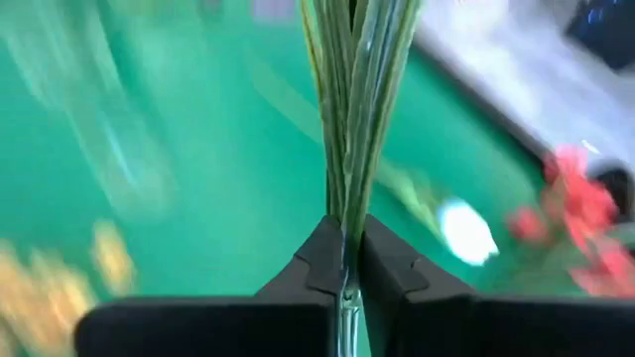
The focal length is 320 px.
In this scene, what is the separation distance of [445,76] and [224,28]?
34.0 cm

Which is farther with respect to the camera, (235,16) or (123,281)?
(235,16)

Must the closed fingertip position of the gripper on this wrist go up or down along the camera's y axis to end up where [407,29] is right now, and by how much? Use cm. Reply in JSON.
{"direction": "up", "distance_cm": 5.6}

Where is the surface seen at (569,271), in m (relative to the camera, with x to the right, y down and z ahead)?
(0.246, 0.091, 0.311)

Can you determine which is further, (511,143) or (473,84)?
(473,84)

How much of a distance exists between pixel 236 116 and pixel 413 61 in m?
0.279

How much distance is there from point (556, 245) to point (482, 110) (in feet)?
0.640

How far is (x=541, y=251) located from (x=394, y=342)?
32.8 centimetres

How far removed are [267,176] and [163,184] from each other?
0.105 m

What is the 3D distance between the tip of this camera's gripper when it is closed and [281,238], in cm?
20.3

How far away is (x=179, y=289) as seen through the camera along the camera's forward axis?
0.270 meters

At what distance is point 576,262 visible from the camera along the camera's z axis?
1.039ft

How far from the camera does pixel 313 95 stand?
422mm

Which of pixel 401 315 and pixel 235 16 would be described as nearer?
pixel 401 315

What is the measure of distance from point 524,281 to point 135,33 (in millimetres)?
577

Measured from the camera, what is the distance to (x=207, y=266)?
0.928 feet

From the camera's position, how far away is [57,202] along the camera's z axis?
11.99 inches

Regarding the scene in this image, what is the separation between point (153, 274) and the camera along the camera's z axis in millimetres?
275

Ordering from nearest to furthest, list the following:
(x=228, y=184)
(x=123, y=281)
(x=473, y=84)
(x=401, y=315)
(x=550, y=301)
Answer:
(x=550, y=301) → (x=401, y=315) → (x=123, y=281) → (x=228, y=184) → (x=473, y=84)

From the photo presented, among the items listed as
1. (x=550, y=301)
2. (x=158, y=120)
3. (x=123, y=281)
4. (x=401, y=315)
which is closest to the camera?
(x=550, y=301)

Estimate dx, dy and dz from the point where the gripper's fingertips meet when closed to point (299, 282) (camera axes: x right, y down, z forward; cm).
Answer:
(-1.4, 0.2, -4.6)

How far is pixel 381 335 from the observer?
0.079 metres

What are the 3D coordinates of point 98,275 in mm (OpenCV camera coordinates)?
(-183, 83, 270)

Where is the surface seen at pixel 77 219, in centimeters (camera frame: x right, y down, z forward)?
(-22.1, 3.9, 29.6)

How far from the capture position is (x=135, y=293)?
0.264 meters

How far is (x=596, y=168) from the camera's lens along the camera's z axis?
38.8 cm

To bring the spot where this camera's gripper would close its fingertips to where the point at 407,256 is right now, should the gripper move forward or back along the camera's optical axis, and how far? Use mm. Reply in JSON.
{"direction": "back", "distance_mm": 36}
